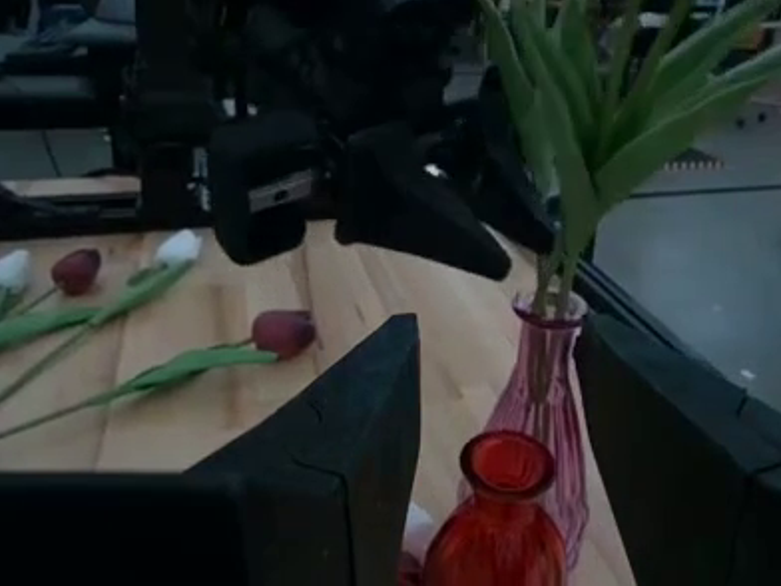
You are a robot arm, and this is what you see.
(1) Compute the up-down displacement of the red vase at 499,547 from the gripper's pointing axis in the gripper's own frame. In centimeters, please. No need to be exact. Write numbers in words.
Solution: Fourteen centimetres down.
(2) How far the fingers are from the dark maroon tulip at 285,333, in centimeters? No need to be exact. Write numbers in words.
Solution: Thirty-nine centimetres.
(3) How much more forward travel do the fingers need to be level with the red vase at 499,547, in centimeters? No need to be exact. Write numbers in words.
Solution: Nine centimetres.
